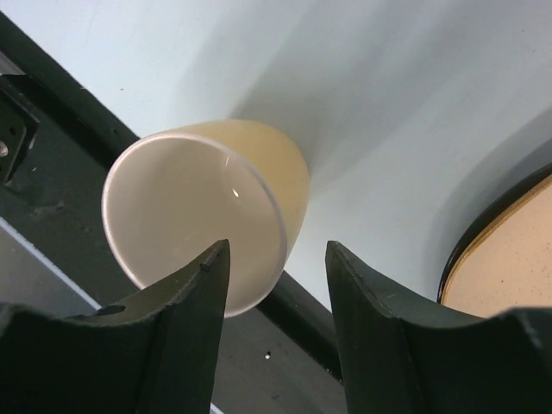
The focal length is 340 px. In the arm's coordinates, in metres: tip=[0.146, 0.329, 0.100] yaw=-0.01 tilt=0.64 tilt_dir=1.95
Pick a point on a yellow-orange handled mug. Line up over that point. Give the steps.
Yellow-orange handled mug: pixel (172, 198)
Where the gripper would land: (312, 198)
Error right in the image ≈ -0.058 m
Error up in the image ≈ 0.015 m
Image right, in the arm's axes = (cos(yaw), sin(yaw)) = (cos(-0.01), sin(-0.01)) = (1.000, -0.010)
Image up, in the arm's axes = (-sin(yaw), cos(yaw)) = (0.010, 1.000)
Move = error right * image right + error up * image up = -0.058 * (1.000, -0.010) + 0.015 * (0.010, 1.000) = (-0.058, 0.016) m
New position = tip + move = (0.146, 0.329) + (-0.058, 0.016) = (0.088, 0.345) m
Length of the move = sqrt((-0.058)^2 + 0.016^2) = 0.060 m
Lined up already (within 0.02 m)? 0.060 >= 0.02, so no
